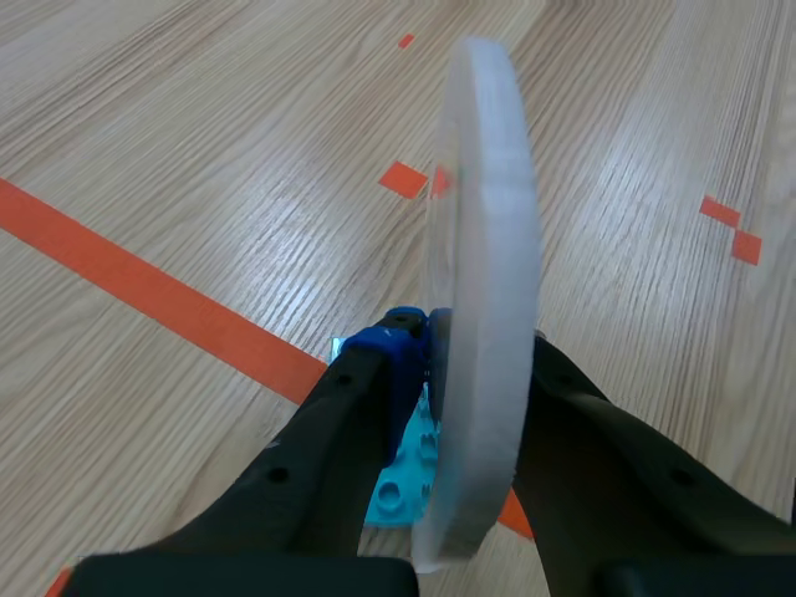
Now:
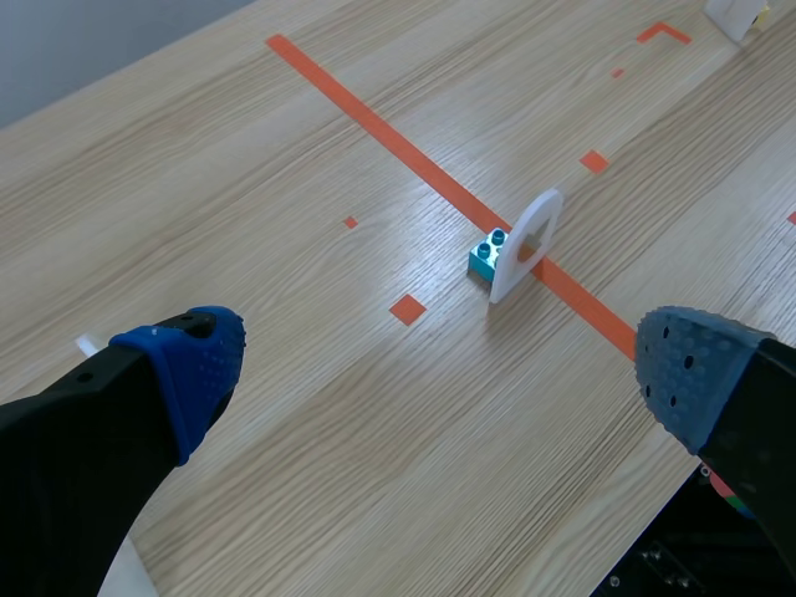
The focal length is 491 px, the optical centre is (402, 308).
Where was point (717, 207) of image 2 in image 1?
[604, 212]
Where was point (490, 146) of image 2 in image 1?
[221, 187]
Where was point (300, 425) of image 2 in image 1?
out of view
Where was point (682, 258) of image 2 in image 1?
[585, 312]
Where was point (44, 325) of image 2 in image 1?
out of view
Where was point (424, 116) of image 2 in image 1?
[90, 156]
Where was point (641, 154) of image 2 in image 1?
hidden
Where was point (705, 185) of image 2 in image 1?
[578, 182]
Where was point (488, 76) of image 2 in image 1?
[203, 71]
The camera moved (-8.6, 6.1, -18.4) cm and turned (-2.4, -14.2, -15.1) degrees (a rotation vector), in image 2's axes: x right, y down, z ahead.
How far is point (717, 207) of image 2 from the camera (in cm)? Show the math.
Same point in image 1: (604, 212)
Lens distortion: small
Without the rotation = (604, 212) rotated by (2.4, 14.2, 15.1) degrees = (793, 257)
Parallax in x = 793 − 717 = 76 px
Pixels from centre = 793 − 402 = 391 px
Depth = (focal length × move right − pixels from centre × move ahead) / parallax = (491 × (-8.6) − 391 × (-18.4)) / 76 = (-4222.6 − (-7194.4)) / 76 = 2971.8 / 76 = 39.1 cm
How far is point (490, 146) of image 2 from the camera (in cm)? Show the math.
Same point in image 1: (221, 187)
Lens distortion: small
Without the rotation = (221, 187) rotated by (2.4, 14.2, 15.1) degrees = (386, 146)
Parallax in x = 386 − 490 = -104 px
Pixels from centre = 386 − 402 = -16 px
Depth = (focal length × move right − pixels from centre × move ahead) / parallax = (491 × (-8.6) − (-16) × (-18.4)) / (-104) = (-4222.6 − 294.4) / (-104) = -4517 / (-104) = 43.4 cm
